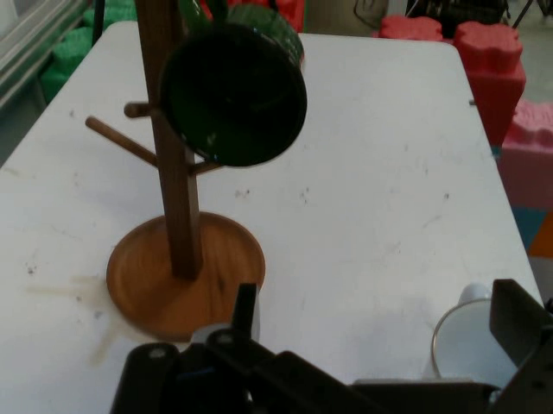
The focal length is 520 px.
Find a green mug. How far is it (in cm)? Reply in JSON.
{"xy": [235, 95], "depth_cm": 38.0}
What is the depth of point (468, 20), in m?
2.089
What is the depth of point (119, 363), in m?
0.443
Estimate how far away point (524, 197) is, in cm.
119.0
